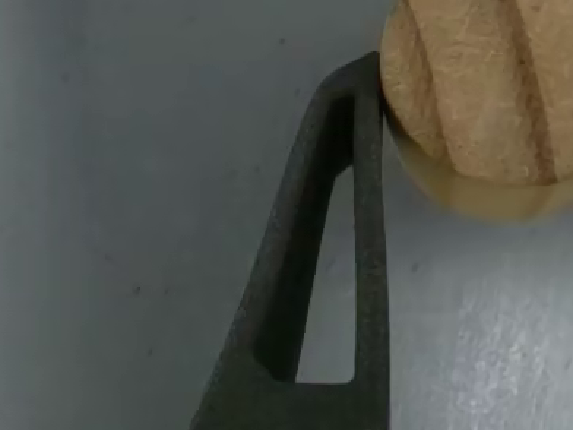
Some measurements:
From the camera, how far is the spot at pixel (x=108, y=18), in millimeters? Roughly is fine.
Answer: Close to 164 mm.
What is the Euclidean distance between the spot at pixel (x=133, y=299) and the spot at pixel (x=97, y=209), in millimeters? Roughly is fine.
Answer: I'd say 17 mm.
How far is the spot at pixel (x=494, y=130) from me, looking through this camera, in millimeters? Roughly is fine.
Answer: Close to 122 mm.
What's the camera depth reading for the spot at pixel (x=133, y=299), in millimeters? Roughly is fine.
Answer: 172 mm, roughly.
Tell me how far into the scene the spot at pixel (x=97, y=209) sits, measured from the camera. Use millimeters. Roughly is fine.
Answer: 169 mm, roughly.
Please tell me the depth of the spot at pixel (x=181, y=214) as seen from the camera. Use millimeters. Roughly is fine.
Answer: The depth is 169 mm.
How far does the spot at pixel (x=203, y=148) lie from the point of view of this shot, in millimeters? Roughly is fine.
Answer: Roughly 167 mm.
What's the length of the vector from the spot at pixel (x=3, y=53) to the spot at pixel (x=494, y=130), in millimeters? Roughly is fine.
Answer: About 88 mm.
